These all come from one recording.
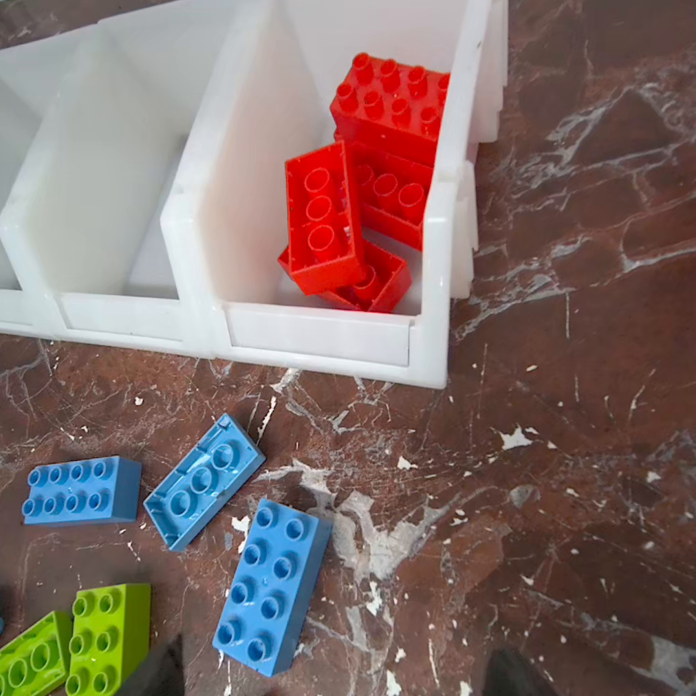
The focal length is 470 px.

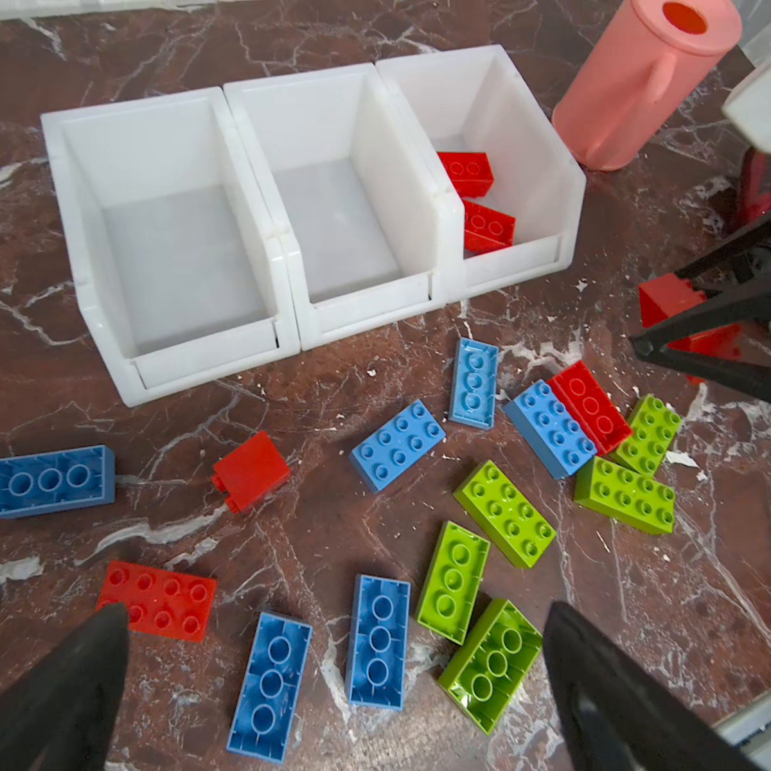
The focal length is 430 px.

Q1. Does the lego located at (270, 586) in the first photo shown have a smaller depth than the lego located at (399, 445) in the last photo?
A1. yes

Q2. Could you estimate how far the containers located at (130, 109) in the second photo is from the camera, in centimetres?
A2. 29.2

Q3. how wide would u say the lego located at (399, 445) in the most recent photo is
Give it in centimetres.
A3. 3.2

